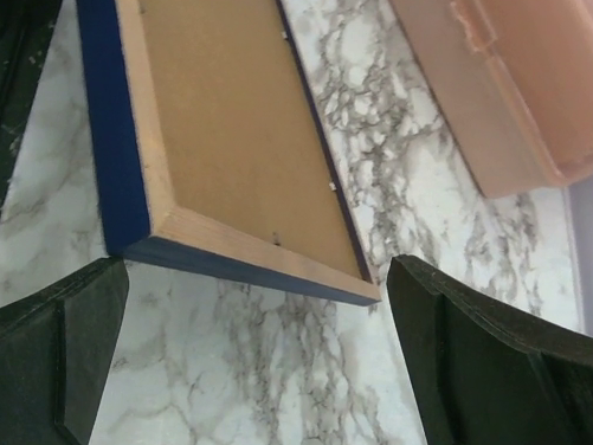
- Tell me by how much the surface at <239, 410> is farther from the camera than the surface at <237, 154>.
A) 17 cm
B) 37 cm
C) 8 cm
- A)
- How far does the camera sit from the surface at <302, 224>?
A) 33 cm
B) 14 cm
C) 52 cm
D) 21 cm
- A)
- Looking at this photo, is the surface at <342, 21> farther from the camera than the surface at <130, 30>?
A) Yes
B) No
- A)
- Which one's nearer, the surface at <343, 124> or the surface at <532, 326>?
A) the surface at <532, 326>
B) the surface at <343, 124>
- A)
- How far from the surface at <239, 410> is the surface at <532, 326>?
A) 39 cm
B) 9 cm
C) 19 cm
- A)
